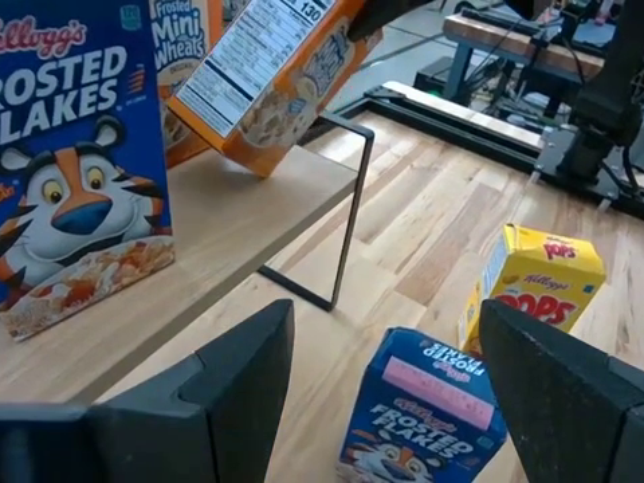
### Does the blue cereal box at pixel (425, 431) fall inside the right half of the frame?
yes

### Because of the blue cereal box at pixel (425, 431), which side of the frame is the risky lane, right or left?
right

